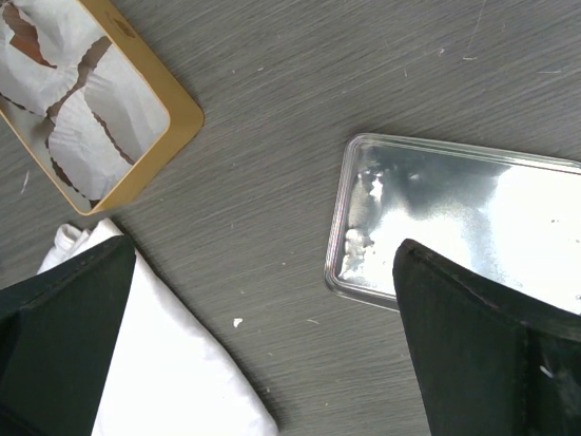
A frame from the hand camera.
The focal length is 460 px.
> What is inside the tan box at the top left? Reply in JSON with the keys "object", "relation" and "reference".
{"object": "torn white paper-like pieces", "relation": "in", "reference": "tan box"}
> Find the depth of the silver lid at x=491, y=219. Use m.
About 0.305 meters.
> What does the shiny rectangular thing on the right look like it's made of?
It looks like it's made of shiny, silver-coloured metal.
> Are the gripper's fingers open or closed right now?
Open, with a wide gap
